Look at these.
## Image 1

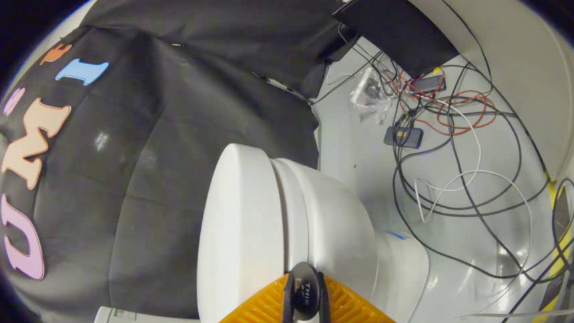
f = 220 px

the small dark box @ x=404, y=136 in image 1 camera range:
494mm
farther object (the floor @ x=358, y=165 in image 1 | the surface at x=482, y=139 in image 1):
The floor @ x=358, y=165 in image 1
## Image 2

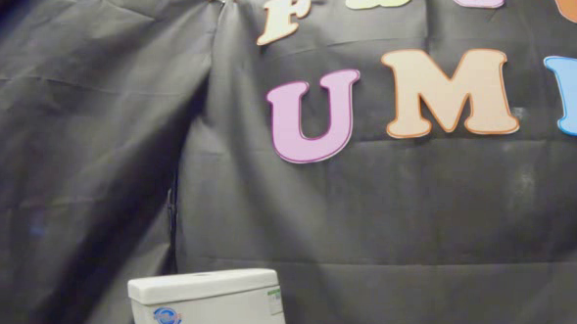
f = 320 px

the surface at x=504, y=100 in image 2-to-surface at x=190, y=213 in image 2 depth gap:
339mm
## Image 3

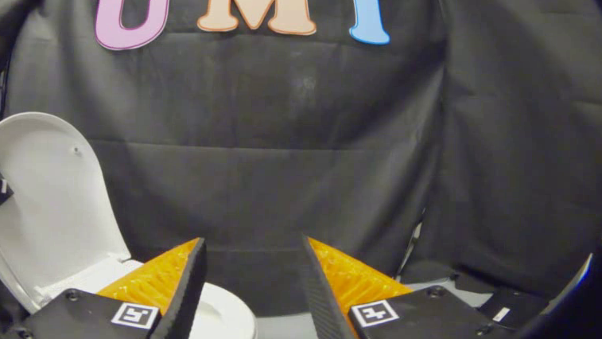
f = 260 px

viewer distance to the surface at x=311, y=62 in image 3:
687mm
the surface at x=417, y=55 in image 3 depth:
792mm
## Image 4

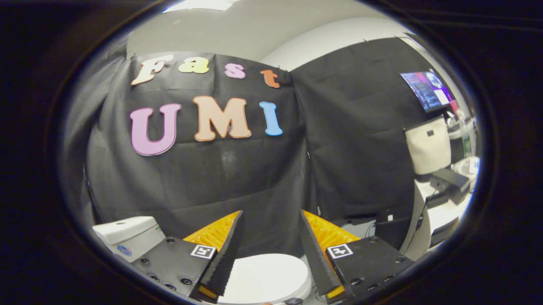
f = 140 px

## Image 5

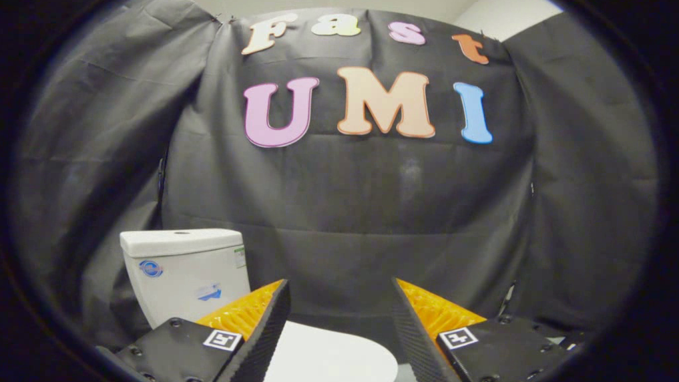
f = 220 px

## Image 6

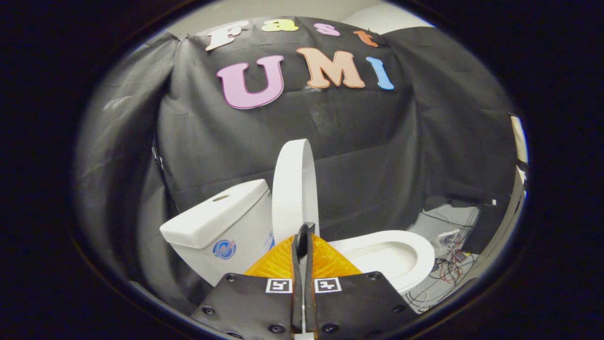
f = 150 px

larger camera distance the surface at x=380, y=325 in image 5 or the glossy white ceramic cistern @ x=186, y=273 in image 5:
The surface at x=380, y=325 in image 5
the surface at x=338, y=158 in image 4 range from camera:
1058mm
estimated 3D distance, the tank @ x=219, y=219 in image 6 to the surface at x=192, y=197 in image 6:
464mm
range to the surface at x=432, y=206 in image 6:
937mm
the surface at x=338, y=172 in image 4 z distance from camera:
1060mm
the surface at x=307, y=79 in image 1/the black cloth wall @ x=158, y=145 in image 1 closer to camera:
The black cloth wall @ x=158, y=145 in image 1
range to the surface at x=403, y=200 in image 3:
905mm
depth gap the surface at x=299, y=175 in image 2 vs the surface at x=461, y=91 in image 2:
158mm
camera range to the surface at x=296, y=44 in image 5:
728mm
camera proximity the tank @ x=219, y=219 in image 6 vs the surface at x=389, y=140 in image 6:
The tank @ x=219, y=219 in image 6
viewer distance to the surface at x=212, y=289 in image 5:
431mm
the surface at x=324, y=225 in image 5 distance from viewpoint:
702mm
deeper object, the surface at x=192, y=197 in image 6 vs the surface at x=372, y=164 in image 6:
The surface at x=372, y=164 in image 6
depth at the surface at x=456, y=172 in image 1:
338mm
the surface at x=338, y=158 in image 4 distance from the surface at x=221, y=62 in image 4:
1292mm
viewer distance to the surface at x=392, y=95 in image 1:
582mm
